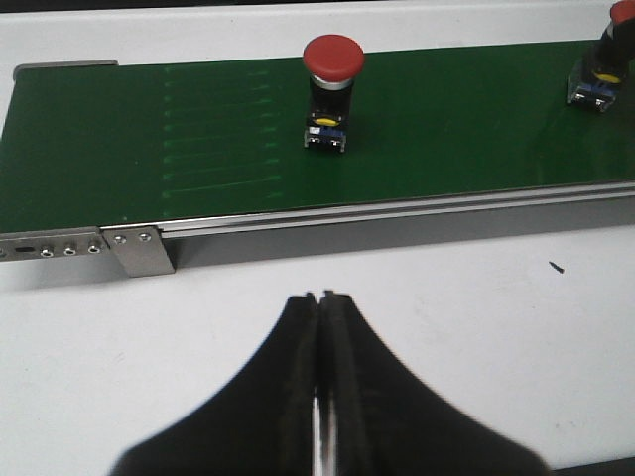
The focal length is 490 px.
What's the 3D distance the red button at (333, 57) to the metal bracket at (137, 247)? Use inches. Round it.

The distance is about 7 in.

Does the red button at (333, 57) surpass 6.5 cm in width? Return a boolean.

False

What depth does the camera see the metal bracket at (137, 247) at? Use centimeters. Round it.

It's about 33 cm away.

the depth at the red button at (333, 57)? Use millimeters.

294 mm, roughly.

